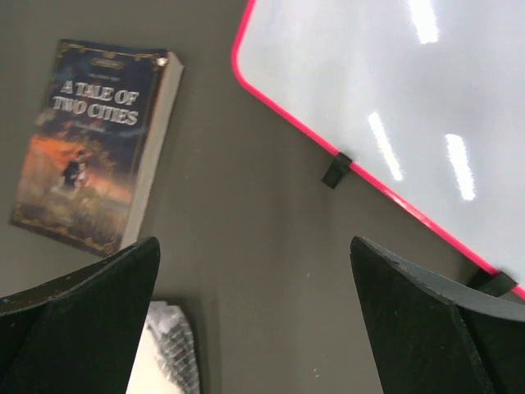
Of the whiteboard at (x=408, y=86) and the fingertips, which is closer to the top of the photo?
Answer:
The whiteboard at (x=408, y=86).
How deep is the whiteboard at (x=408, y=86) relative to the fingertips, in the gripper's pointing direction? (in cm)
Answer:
Approximately 11.5 centimetres.
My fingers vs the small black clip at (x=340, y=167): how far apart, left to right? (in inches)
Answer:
2.6 inches to the right.
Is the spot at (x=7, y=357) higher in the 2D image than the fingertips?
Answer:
No.
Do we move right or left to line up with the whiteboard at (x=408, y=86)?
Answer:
Right.
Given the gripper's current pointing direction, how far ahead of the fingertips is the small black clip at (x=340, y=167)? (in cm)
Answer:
Approximately 10.2 centimetres.
